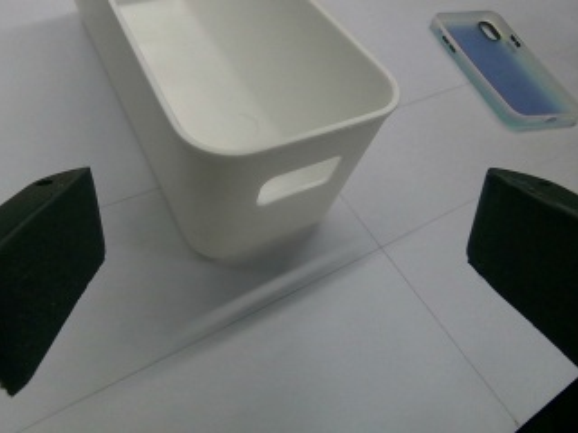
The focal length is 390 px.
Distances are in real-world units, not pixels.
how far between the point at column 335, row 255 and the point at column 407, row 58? around 217 mm
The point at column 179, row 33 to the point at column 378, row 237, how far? around 226 mm
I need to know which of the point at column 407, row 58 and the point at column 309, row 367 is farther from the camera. the point at column 407, row 58
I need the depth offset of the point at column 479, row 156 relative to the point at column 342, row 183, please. around 99 mm
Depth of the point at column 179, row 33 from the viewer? around 310 mm
